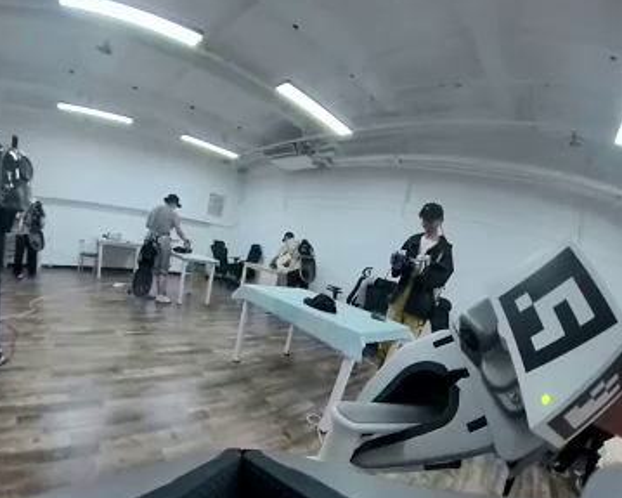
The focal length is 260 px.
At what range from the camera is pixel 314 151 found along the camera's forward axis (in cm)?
490.1

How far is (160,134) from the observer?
4.863 m

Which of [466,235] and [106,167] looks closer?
[466,235]

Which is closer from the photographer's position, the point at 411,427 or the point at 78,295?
the point at 411,427

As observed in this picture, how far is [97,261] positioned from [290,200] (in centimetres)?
412.5

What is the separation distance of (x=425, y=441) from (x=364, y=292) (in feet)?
13.496

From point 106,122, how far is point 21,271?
341.8cm

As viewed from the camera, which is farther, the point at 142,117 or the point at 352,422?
the point at 142,117

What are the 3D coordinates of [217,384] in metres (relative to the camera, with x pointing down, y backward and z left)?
(1.027, -1.729, 0.692)

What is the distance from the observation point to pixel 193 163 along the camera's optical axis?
5.830m

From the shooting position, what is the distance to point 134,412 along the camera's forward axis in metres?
1.089

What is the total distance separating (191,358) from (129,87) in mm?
4494

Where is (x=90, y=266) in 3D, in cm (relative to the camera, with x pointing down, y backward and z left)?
(10.8, -426.7, 448.6)

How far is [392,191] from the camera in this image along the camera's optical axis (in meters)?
4.476

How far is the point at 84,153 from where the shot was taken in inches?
161.43

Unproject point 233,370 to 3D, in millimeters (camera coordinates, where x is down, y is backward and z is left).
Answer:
(1047, -2035, 653)

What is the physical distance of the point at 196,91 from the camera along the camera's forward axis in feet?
12.831

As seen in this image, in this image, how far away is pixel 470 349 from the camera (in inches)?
6.16

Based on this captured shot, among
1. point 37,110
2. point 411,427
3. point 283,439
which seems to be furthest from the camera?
point 37,110

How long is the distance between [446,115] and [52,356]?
526.7cm

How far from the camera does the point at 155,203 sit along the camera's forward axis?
206.86 inches

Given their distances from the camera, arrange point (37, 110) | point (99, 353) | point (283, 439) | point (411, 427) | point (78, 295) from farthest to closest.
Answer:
point (37, 110) > point (78, 295) > point (99, 353) > point (283, 439) > point (411, 427)

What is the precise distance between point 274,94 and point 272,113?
58.9 cm
